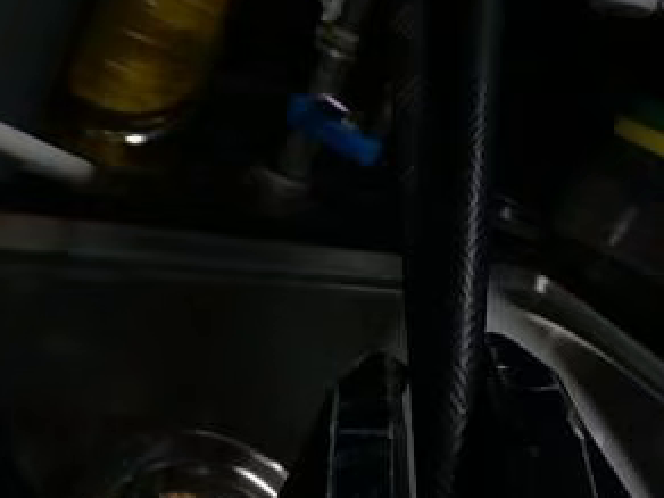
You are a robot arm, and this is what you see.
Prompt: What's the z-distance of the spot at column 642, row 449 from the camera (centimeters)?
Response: 65.2 centimeters

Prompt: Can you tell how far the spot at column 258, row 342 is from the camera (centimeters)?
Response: 56.4 centimeters

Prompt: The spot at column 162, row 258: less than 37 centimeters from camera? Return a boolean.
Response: false

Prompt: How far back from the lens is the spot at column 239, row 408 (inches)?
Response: 22.6 inches

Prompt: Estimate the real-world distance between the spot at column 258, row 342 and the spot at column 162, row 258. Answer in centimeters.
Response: 8.8 centimeters

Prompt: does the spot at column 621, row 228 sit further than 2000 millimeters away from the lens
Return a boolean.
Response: false

